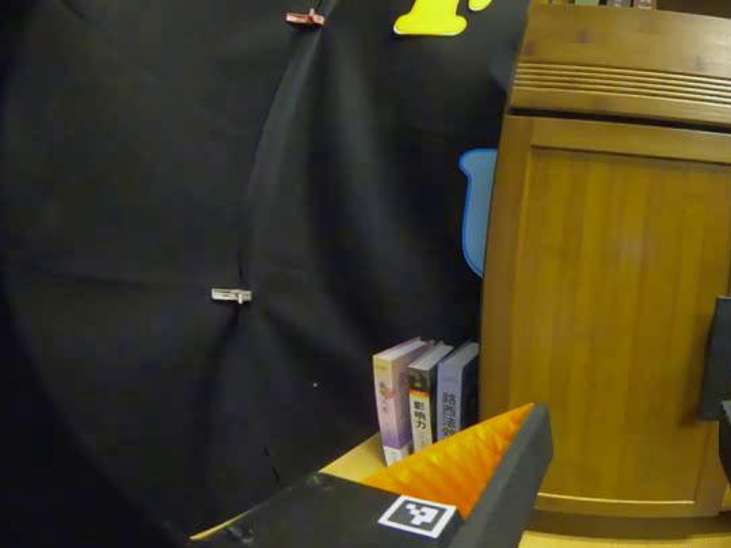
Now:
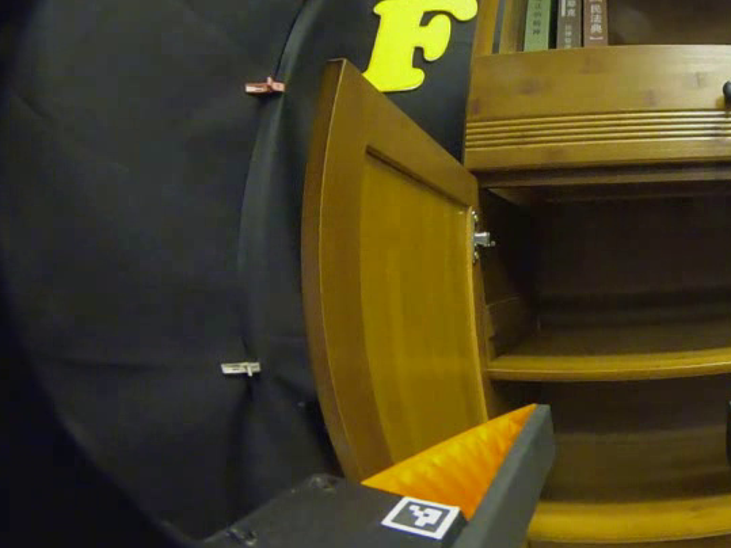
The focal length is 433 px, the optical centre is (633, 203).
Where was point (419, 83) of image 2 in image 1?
[460, 30]
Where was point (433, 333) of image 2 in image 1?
moved
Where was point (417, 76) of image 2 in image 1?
[459, 23]
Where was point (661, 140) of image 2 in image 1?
[703, 103]
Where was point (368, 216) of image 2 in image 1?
moved
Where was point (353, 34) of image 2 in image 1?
out of view
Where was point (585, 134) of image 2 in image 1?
[631, 89]
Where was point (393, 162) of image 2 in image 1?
moved
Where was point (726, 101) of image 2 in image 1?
out of view
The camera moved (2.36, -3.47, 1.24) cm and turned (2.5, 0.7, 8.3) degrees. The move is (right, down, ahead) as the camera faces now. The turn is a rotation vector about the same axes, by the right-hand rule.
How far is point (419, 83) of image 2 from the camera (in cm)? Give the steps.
In image 1: (460, 30)
Lens distortion: too large to triangulate
Estimated depth ≈ 86.5 cm
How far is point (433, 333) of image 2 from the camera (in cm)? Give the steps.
In image 1: it moved, so can't triangulate
Estimated depth ≈ 26.0 cm
